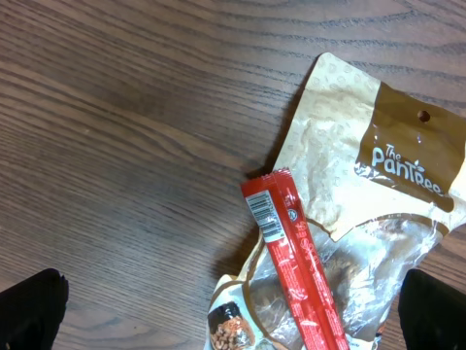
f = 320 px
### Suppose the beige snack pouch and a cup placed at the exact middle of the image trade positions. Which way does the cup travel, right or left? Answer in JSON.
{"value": "right"}

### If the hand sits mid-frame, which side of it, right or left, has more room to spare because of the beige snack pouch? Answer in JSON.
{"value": "left"}

